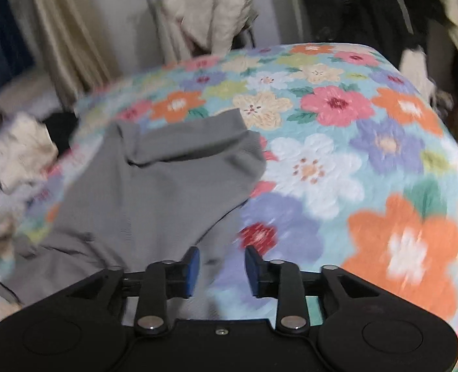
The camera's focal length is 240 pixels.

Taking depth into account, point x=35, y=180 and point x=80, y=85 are 36.4 in apart.
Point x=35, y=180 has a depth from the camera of 19.6 in.
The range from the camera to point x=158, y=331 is 2.0 in.
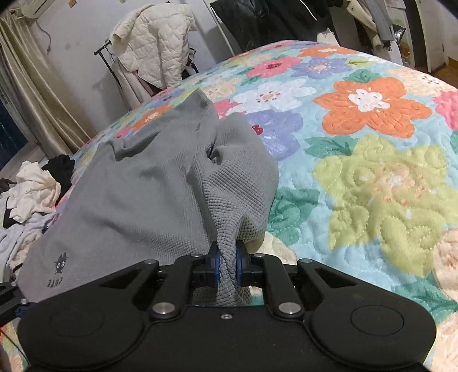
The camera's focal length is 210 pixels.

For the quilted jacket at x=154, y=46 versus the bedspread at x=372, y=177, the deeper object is the quilted jacket.
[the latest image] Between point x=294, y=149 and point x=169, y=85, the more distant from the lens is point x=169, y=85.
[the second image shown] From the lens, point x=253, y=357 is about 1.5 in away.
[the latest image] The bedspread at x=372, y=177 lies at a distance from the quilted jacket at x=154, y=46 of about 52.5 in.
